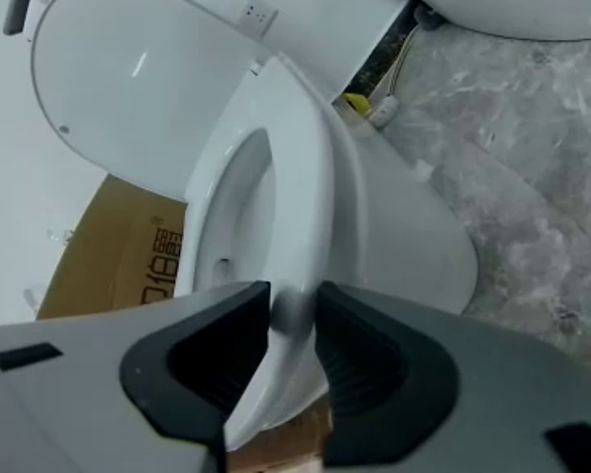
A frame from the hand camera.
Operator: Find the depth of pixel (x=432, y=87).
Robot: 0.488 m
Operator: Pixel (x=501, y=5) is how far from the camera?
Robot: 0.227 m
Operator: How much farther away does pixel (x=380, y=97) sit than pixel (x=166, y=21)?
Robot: 0.410 m
